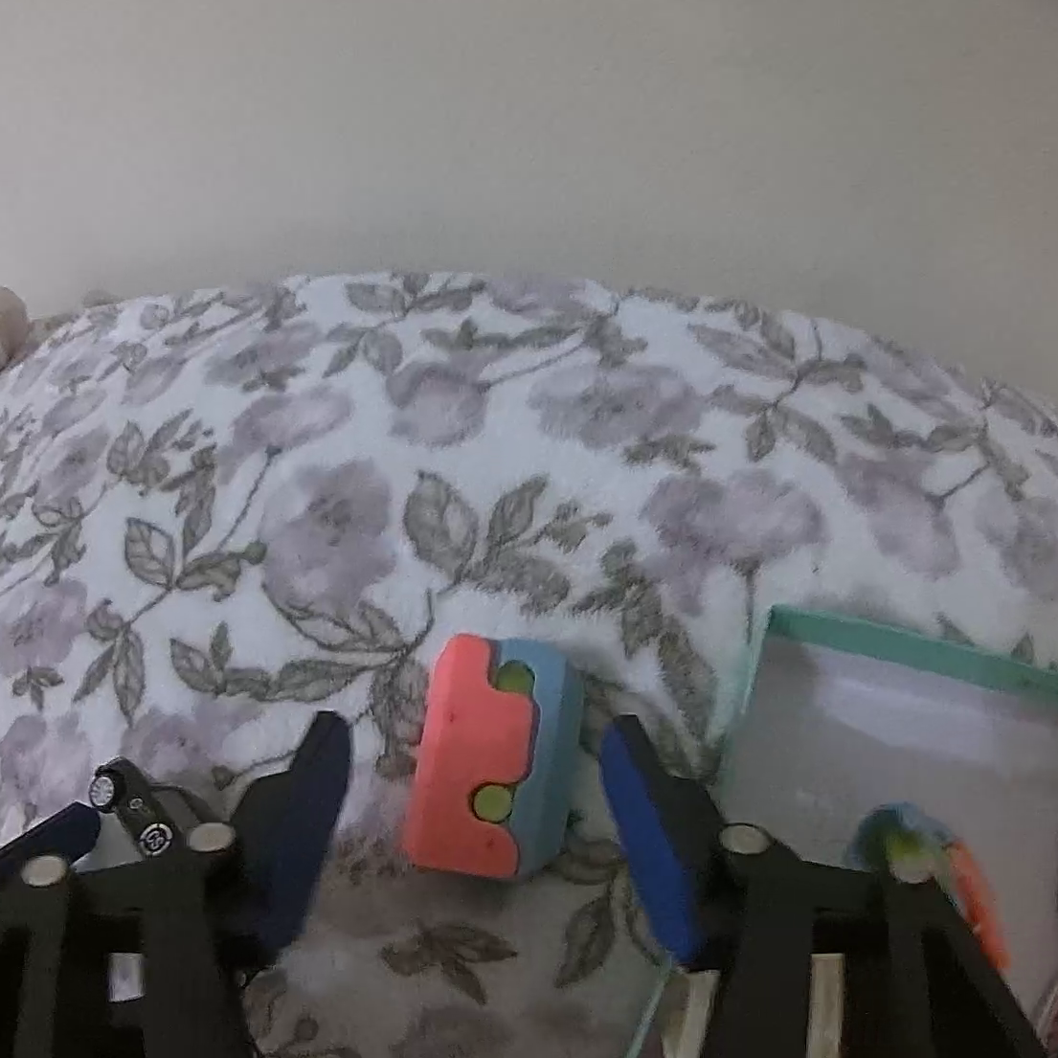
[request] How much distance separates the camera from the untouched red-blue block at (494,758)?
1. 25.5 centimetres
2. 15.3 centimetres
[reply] 2
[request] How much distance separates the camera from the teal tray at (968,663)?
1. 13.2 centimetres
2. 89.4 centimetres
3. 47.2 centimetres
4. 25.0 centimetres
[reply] 1
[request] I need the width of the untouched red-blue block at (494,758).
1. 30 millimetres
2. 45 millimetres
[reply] 2
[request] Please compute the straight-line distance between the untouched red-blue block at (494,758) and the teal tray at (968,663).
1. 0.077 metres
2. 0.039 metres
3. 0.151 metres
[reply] 3
